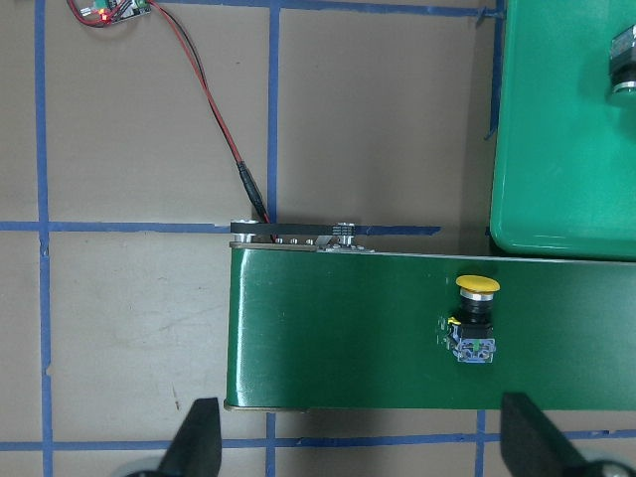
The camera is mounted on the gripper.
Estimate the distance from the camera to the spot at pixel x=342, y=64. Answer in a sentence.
The depth is 494 mm.
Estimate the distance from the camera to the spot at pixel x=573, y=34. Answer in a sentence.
The depth is 507 mm.
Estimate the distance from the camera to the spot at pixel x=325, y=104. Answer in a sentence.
The depth is 495 mm.
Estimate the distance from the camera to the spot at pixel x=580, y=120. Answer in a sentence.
The depth is 513 mm.
